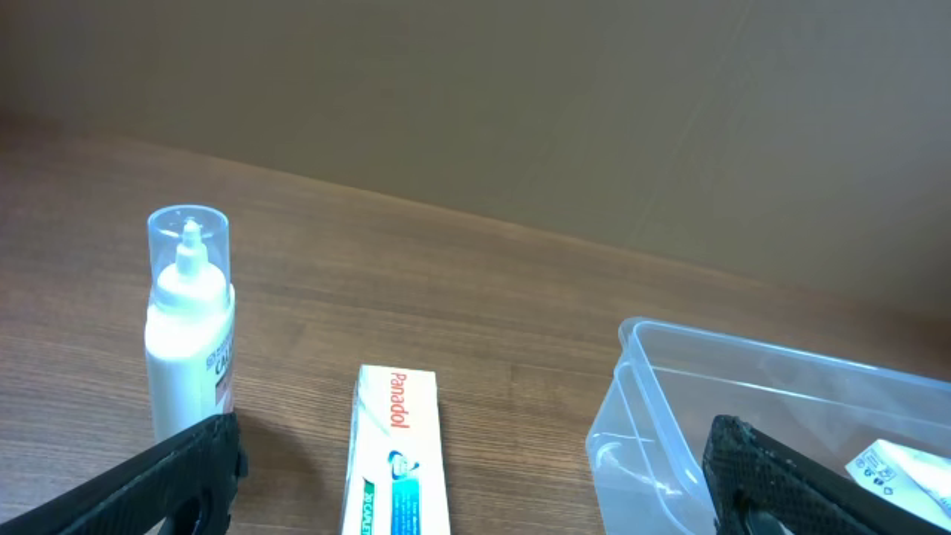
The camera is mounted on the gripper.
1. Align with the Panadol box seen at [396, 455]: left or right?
Left, no doubt.
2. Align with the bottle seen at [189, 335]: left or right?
Left, no doubt.
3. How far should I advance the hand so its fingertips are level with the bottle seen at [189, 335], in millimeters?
About 95 millimeters along the axis.
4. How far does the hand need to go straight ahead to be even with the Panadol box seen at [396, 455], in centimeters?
11.6 centimeters in the pointing direction.
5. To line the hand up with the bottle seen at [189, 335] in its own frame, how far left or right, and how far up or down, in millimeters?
It's 118 millimeters to the left and 39 millimeters down in the gripper's frame.
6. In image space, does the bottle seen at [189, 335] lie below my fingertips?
No.
